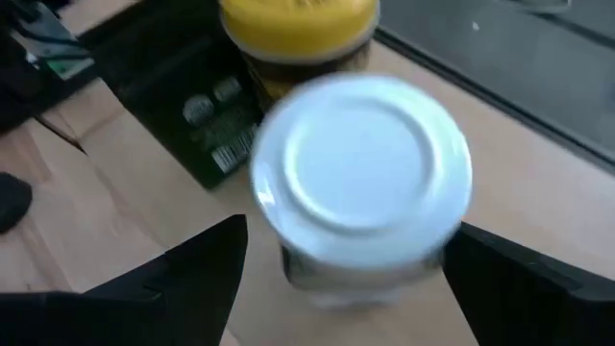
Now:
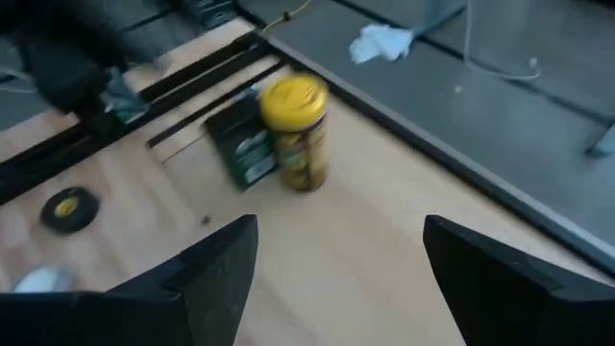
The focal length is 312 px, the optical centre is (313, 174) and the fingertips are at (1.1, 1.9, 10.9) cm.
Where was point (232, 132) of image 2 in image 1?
[166, 79]
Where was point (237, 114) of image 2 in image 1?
[176, 39]
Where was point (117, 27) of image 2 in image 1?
out of view
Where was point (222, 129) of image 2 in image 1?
[146, 68]
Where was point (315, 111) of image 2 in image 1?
[354, 15]
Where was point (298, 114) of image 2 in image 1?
[312, 18]
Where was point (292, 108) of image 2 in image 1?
[294, 2]
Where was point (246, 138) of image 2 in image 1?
[197, 95]
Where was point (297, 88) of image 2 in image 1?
out of view
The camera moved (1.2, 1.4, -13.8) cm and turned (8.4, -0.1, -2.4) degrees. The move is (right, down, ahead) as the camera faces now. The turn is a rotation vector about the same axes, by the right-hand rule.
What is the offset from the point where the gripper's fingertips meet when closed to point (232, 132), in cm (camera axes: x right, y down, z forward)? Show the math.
Same point in image 1: (166, 79)
Lens distortion: small
Corrected for the turn = (166, 79) rotated by (-8.4, 0.1, 2.4) degrees = (175, 121)
Disparity in x = 175 − 232 = -57 px
Pixels from centre = 175 − 313 = -138 px
Depth = (focal length × move right − pixels from centre × move ahead) ÷ disparity = (312 × 1.2 − (-138) × (-13.8)) ÷ (-57) = (374.4 − 1904.4) ÷ (-57) = -1530 ÷ (-57) = 26.8 cm
Right of the camera = (x − centre x) × depth ÷ focal length = (232 − 313) × 26.8 ÷ 312 = -7.0 cm
Down from the camera = (y − centre y) × depth ÷ focal length = (132 − 174) × 26.8 ÷ 312 = -3.6 cm
Offset = (right, down, depth) − fingertips = (-7.0, -3.6, 26.8) − (1.1, 1.9, 10.9) = (-8.1, -5.5, 15.9) cm
If I closed now, would that point be between the fingertips? no
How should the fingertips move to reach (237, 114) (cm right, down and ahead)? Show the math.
Same point in image 1: (176, 39)
Lens distortion: small
Corrected for the turn = (176, 39) rotated by (-8.4, 0.1, 2.4) degrees = (188, 85)
Disparity in x = 188 − 237 = -49 px
Pixels from centre = 188 − 313 = -125 px
Depth = (focal length × move right − pixels from centre × move ahead) ÷ disparity = (312 × 1.2 − (-125) × (-13.8)) ÷ (-49) = (374.4 − 1725) ÷ (-49) = -1350.6 ÷ (-49) = 27.6 cm
Right of the camera = (x − centre x) × depth ÷ focal length = (237 − 313) × 27.6 ÷ 312 = -6.7 cm
Down from the camera = (y − centre y) × depth ÷ focal length = (114 − 174) × 27.6 ÷ 312 = -5.3 cm
Offset = (right, down, depth) − fingertips = (-6.7, -5.3, 27.6) − (1.1, 1.9, 10.9) = (-7.8, -7.2, 16.7) cm
If I closed now, would that point be between the fingertips? no
